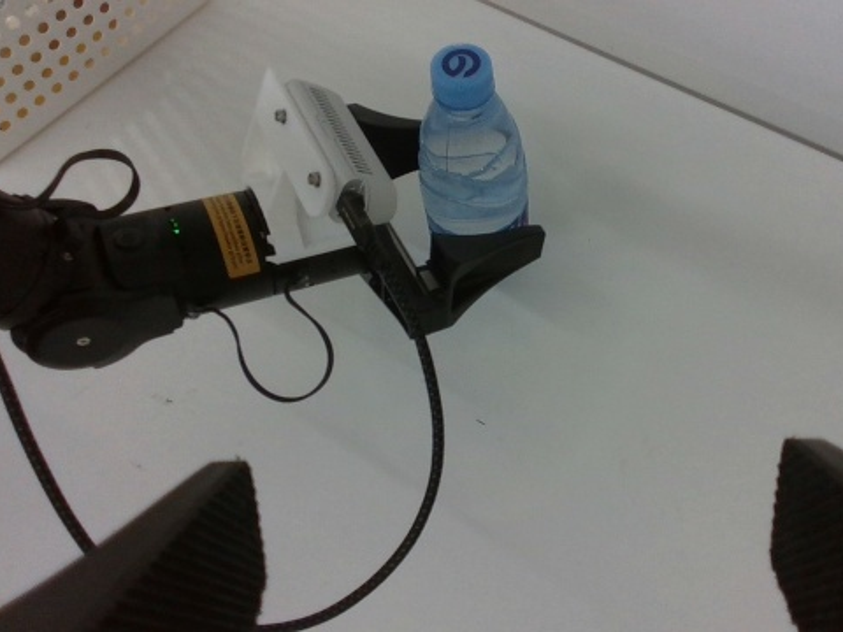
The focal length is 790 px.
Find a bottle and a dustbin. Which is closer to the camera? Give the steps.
Bottle: pixel (475, 167), depth ≈ 44.7 cm
Dustbin: pixel (48, 51), depth ≈ 58.8 cm
Depths: 44.7 < 58.8
Answer: bottle
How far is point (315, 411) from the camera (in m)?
0.482
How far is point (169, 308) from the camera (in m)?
0.361
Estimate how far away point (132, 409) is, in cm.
48.7
